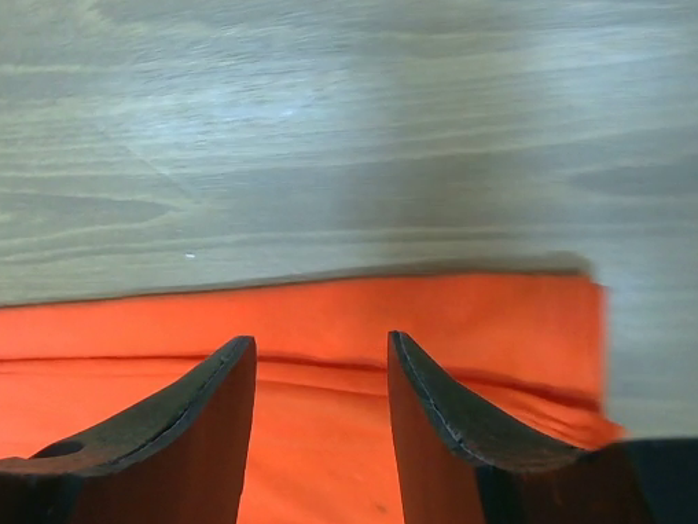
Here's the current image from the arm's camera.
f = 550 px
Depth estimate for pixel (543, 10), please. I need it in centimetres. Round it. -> ~16 cm
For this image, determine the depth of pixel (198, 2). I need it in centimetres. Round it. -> ~19 cm
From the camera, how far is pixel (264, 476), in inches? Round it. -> ~10 in
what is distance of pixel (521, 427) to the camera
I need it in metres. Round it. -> ~0.08 m
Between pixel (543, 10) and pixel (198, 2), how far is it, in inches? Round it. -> ~4 in
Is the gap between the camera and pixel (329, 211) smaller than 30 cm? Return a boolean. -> true
